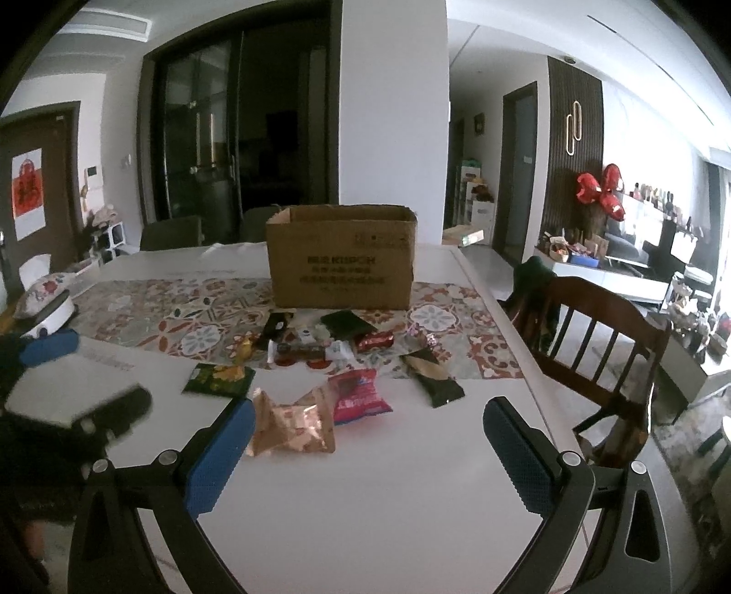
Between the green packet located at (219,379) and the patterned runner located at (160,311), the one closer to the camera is the green packet.
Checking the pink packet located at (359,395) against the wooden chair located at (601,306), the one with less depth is the pink packet.
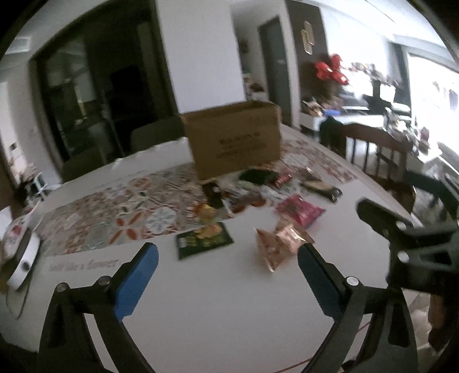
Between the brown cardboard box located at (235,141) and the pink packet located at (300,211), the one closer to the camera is the pink packet.
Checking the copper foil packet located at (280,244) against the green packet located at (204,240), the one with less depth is the copper foil packet.
